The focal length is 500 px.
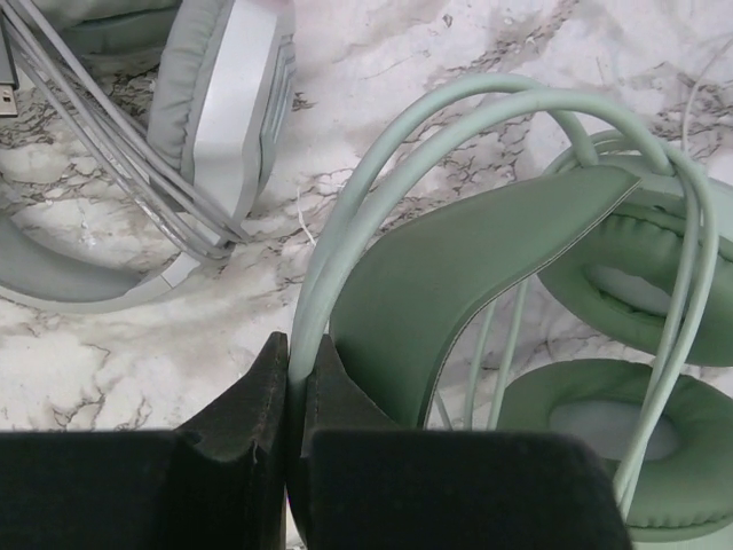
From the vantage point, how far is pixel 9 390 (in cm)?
27.3

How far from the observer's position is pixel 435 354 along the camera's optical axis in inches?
4.71

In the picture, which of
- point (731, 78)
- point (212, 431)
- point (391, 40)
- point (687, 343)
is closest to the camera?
point (212, 431)

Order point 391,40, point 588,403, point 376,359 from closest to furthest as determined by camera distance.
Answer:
point 376,359 → point 588,403 → point 391,40

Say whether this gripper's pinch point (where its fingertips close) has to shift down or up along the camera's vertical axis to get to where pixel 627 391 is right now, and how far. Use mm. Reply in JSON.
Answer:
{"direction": "down", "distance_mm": 32}

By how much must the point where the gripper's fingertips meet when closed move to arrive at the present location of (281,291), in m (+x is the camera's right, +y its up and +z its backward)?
(-0.034, 0.010, -0.158)

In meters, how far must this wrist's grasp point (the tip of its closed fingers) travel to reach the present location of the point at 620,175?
0.117

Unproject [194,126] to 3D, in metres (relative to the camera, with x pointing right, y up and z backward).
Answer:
(-0.071, 0.061, -0.200)

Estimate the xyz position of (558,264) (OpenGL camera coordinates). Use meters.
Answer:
(0.085, 0.005, -0.229)

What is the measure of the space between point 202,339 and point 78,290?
0.079 m

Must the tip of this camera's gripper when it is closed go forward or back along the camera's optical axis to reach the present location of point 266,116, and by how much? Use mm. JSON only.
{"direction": "forward", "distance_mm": 70}

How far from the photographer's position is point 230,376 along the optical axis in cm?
30.1

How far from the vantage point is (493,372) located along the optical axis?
0.340 metres

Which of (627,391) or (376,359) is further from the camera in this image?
(627,391)

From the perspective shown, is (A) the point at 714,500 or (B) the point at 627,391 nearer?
(A) the point at 714,500

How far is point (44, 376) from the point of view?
10.91 inches

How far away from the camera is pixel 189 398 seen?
29.6cm

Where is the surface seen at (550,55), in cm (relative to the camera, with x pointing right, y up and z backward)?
(12.0, 14.5, -33.7)

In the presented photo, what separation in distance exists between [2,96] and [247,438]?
0.652 ft

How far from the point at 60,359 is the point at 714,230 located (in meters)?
0.322

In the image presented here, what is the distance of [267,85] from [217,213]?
0.061 m

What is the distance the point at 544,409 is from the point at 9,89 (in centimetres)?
27.1

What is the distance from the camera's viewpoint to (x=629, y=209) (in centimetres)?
19.0

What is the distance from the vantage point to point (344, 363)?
0.133 metres

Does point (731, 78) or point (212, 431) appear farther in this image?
point (731, 78)

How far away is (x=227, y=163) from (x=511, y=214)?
0.407 ft

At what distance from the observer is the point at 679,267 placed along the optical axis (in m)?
0.182
